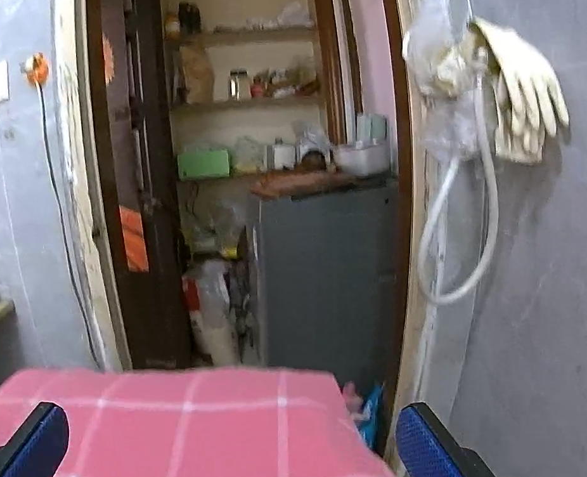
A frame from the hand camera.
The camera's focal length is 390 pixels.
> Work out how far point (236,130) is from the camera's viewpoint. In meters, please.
Around 2.06 m.
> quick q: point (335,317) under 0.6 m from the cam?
no
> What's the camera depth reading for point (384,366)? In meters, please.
Approximately 1.31 m.
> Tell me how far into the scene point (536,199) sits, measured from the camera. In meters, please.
Roughly 0.59 m from the viewpoint.
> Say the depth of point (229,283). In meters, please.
Somewhere near 1.79 m.
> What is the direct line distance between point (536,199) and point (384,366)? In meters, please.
Roughly 0.89 m in a straight line.
